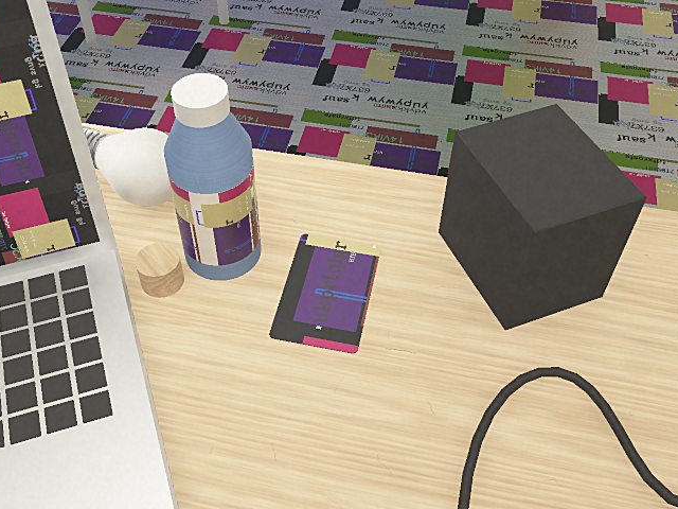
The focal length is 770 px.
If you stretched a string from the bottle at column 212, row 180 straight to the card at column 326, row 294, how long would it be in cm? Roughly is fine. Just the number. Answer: 11
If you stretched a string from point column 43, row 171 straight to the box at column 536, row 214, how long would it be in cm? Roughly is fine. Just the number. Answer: 28
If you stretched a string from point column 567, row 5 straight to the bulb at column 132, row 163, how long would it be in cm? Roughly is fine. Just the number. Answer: 208
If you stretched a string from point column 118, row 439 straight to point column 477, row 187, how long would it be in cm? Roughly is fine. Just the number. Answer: 24
